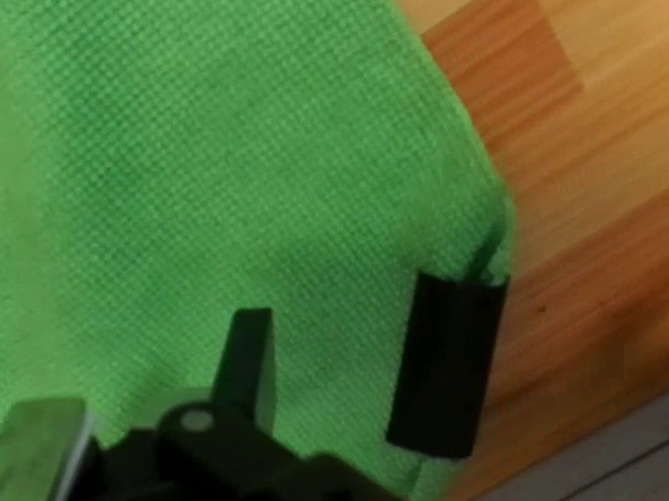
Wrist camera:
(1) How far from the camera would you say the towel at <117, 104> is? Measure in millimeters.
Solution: 175 mm
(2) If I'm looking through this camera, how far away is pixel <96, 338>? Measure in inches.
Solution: 8.1 in
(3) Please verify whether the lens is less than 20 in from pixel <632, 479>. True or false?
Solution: true
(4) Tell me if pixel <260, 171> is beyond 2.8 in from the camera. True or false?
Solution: true
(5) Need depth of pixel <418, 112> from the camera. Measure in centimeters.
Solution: 17.4 cm
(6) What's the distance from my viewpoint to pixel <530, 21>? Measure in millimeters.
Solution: 166 mm
